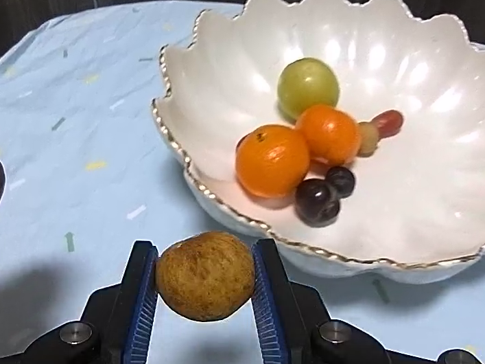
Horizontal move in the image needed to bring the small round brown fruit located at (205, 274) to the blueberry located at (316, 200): right.
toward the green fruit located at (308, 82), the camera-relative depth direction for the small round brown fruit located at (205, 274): farther
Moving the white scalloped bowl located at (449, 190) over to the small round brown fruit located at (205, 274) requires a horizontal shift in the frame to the left.
